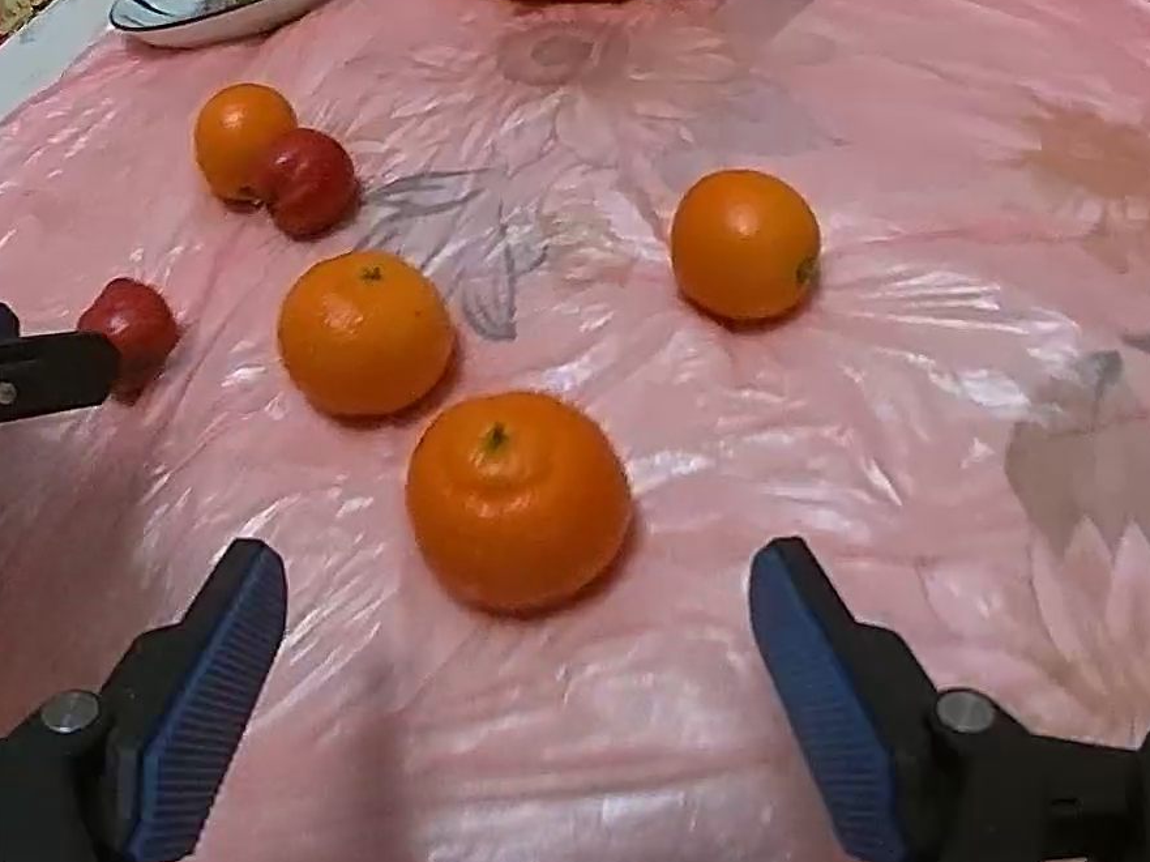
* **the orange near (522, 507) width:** 0.042 metres
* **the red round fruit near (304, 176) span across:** 0.031 metres
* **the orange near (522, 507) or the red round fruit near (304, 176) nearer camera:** The orange
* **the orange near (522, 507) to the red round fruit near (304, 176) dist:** 0.142 metres
